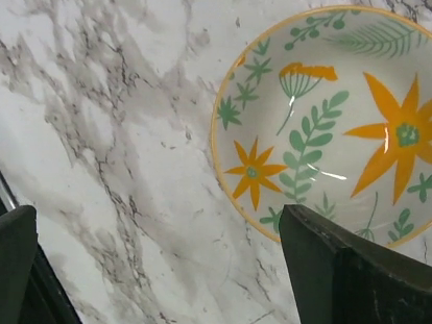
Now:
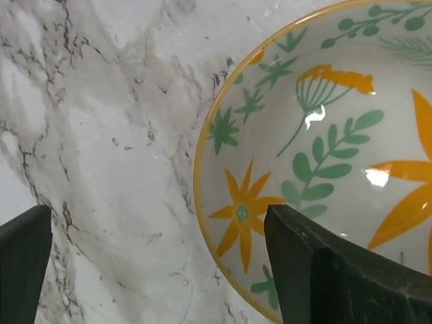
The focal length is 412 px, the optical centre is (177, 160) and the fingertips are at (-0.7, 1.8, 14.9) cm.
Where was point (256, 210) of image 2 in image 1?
[263, 172]
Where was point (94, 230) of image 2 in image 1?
[153, 214]
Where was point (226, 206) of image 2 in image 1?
[238, 167]
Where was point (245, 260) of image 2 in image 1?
[255, 203]
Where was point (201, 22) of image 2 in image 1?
[214, 50]
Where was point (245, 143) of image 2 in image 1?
[248, 123]
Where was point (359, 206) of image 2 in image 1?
[343, 163]
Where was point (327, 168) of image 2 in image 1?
[314, 138]
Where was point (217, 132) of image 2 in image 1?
[223, 114]
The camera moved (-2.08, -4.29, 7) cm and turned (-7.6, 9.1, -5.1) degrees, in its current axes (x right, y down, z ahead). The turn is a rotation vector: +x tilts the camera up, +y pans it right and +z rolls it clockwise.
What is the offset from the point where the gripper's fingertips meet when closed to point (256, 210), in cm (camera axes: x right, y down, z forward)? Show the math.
In image 1: (263, 172)
Lens distortion: small
Corrected for the turn = (263, 172) rotated by (7.6, -9.1, 5.1) degrees = (198, 122)
Disparity in y = 122 - 210 = -88 px
Pixels from centre = 122 - 160 = -38 px
Depth = (focal length * move down - pixels from centre * move ahead) / disparity = (412 * (-4.29) - (-38) * 7) / (-88) = (-1767.48 - (-266)) / (-88) = -1501.48 / (-88) = 17.1 cm
Right of the camera = (x - centre x) * depth / focal length = (256 - 177) * 17.1 / 412 = 3.3 cm
Down from the camera = (y - centre y) * depth / focal length = (210 - 160) * 17.1 / 412 = 2.1 cm
Offset = (right, down, depth) - fingertips = (3.3, 2.1, 17.1) - (-0.7, 1.8, 14.9) = (4.0, 0.3, 2.2) cm
Between the fingers? maybe
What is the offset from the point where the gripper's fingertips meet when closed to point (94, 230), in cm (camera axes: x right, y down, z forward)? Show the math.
In image 1: (153, 214)
Lens distortion: small
Corrected for the turn = (153, 214) rotated by (7.6, -9.1, 5.1) degrees = (84, 154)
Disparity in y = 154 - 230 = -76 px
Pixels from centre = 154 - 160 = -6 px
Depth = (focal length * move down - pixels from centre * move ahead) / disparity = (412 * (-4.29) - (-6) * 7) / (-76) = (-1767.48 - (-42)) / (-76) = -1725.48 / (-76) = 22.7 cm
Right of the camera = (x - centre x) * depth / focal length = (94 - 177) * 22.7 / 412 = -4.6 cm
Down from the camera = (y - centre y) * depth / focal length = (230 - 160) * 22.7 / 412 = 3.9 cm
Offset = (right, down, depth) - fingertips = (-4.6, 3.9, 22.7) - (-0.7, 1.8, 14.9) = (-3.9, 2.1, 7.8) cm
Between the fingers? no
